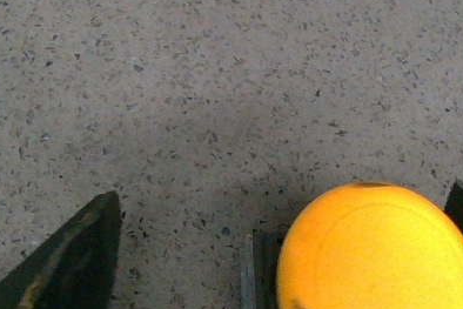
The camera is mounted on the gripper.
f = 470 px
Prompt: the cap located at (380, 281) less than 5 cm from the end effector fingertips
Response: yes

